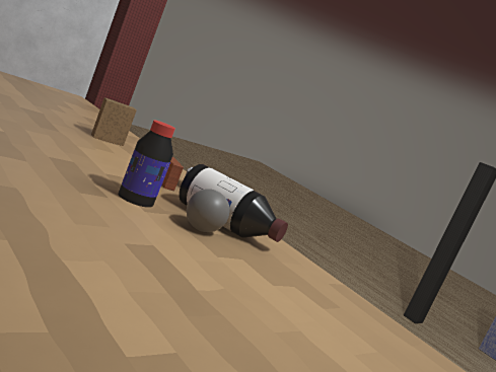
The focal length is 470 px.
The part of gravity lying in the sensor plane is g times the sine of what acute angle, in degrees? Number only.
80
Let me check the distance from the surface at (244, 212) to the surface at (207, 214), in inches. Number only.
2.5
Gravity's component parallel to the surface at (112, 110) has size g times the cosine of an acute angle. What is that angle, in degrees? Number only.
0
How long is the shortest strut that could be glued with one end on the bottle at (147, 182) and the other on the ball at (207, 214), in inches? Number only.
1.8
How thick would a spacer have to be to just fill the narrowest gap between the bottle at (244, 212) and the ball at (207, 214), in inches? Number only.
0.3
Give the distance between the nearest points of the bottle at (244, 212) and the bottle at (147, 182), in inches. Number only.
1.6
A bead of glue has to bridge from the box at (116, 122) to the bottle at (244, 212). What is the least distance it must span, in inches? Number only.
10.9
